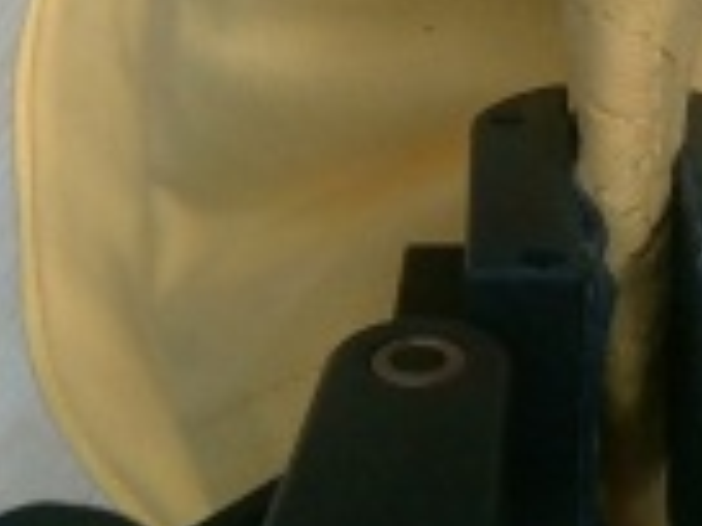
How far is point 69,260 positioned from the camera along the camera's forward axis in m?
0.254

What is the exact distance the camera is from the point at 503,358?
0.244 feet

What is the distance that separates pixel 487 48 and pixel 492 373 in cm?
6.3

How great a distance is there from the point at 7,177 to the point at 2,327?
34 millimetres

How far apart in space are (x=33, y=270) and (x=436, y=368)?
0.643ft

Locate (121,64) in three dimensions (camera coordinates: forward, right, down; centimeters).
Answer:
(24.8, -4.9, -4.3)

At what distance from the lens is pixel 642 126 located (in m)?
0.089

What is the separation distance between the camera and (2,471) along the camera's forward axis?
270 mm

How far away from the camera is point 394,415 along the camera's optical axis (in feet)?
0.229

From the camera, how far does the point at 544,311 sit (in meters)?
0.079

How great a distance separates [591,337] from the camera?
0.081 metres

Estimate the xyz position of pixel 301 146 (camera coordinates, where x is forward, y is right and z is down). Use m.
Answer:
(0.138, -0.006, -0.014)

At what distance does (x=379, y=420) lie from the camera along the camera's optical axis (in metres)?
0.070

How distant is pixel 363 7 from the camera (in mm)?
129

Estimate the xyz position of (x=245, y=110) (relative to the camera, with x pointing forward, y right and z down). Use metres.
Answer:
(0.138, -0.012, -0.019)
